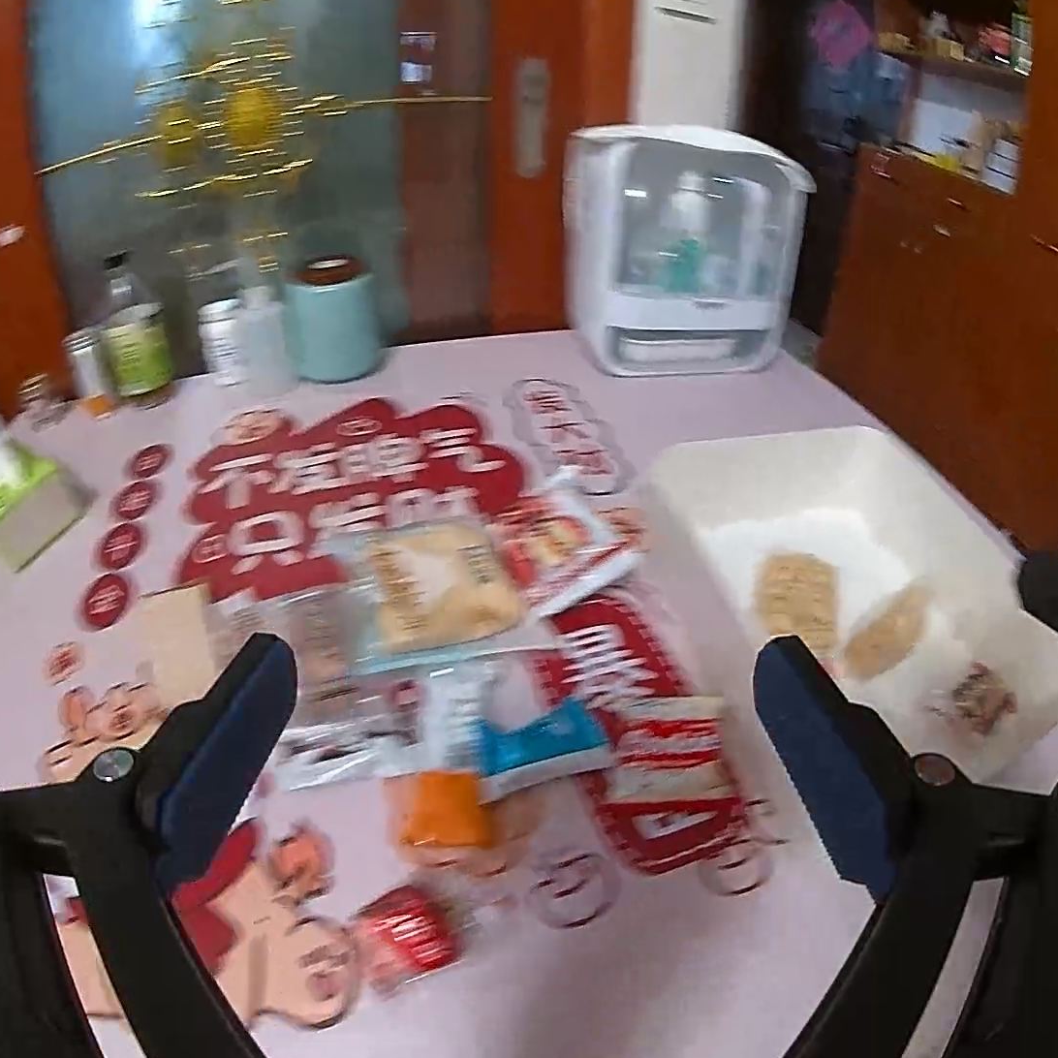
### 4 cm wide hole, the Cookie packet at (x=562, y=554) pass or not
nope

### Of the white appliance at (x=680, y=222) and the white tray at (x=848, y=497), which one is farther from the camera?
the white appliance

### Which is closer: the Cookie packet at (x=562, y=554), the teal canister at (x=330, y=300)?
the Cookie packet

